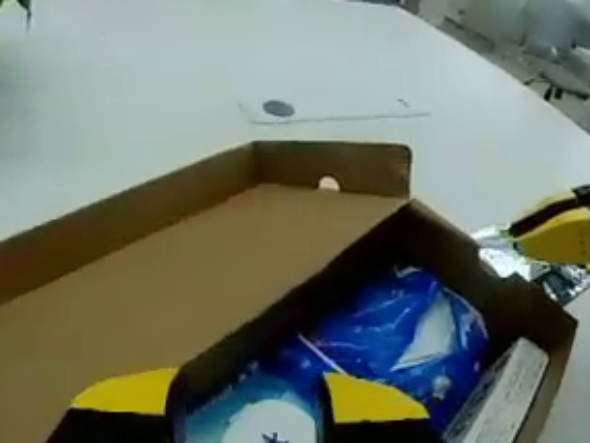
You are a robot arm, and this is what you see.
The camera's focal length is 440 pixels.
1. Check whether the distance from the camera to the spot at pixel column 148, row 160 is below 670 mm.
yes
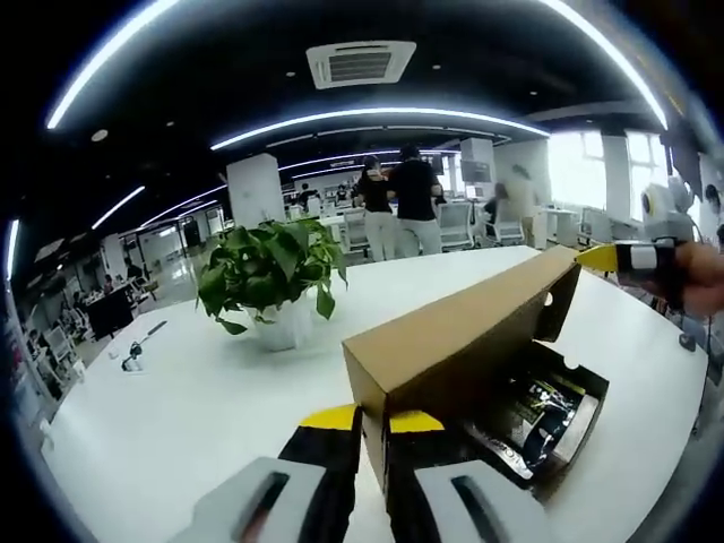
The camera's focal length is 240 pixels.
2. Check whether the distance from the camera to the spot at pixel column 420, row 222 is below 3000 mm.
yes
